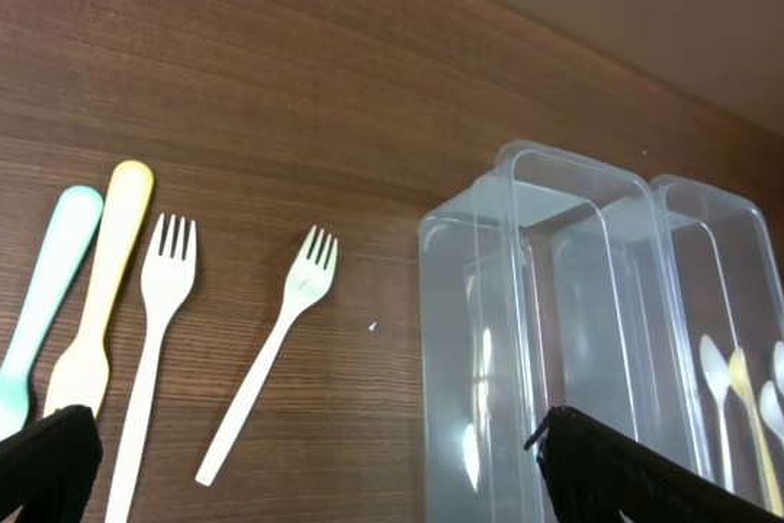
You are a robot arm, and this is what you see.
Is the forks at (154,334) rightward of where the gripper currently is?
No.
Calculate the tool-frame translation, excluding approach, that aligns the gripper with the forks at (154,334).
It's 8.9 centimetres to the left and 7.2 centimetres down.
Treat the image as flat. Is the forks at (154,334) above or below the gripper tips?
The forks at (154,334) appears above the gripper tips in the image.
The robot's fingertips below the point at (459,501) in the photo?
No.
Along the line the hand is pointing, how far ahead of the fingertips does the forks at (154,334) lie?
13.6 centimetres ahead.
